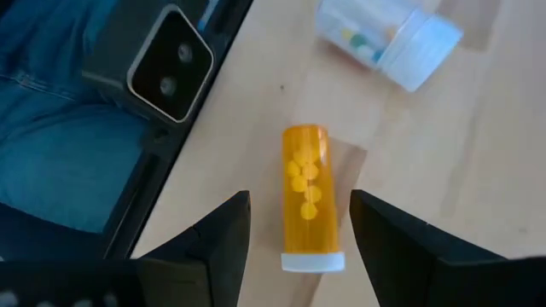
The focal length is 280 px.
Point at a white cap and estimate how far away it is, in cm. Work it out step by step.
Pixel: (299, 263)
Endpoints: (281, 263), (344, 261)
Apparent size = √((344 - 281)² + (263 - 261)²) = 63 px
Real size ≈ 2.5 cm
Depth = focal length · real size / apparent size = 280 · 2.5 / 63 = 11.1 cm
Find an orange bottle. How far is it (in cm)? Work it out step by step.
Pixel: (313, 255)
Endpoints: (313, 124), (313, 272)
Apparent size = 272 - 124 = 148 px
Real size ≈ 6.3 cm
Depth = focal length · real size / apparent size = 280 · 6.3 / 148 = 11.9 cm
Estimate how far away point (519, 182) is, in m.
0.123
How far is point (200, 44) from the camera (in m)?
0.135
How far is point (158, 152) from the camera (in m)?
0.153
